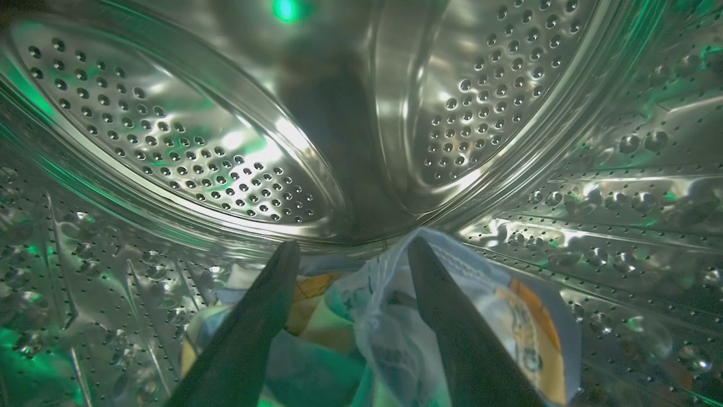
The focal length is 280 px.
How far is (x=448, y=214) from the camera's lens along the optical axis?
11.86 inches

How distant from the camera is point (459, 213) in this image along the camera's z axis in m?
0.30
